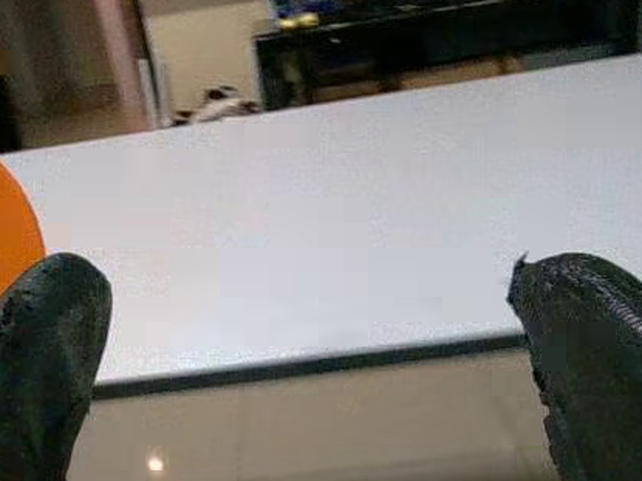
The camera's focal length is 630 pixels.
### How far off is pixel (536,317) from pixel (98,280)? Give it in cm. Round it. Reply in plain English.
Pixel (536,317) lies at a distance from pixel (98,280) of about 7 centimeters.

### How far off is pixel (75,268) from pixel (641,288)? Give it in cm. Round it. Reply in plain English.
Pixel (75,268) lies at a distance from pixel (641,288) of about 8 centimeters.

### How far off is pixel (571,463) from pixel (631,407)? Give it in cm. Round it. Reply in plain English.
Pixel (571,463) lies at a distance from pixel (631,407) of about 2 centimeters.

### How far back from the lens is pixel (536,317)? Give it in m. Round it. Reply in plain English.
From the lens, pixel (536,317) is about 0.10 meters away.

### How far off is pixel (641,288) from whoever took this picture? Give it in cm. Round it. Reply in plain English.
The depth of pixel (641,288) is 9 centimeters.

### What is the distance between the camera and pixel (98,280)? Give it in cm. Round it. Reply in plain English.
The estimated depth of pixel (98,280) from the camera is 9 centimeters.

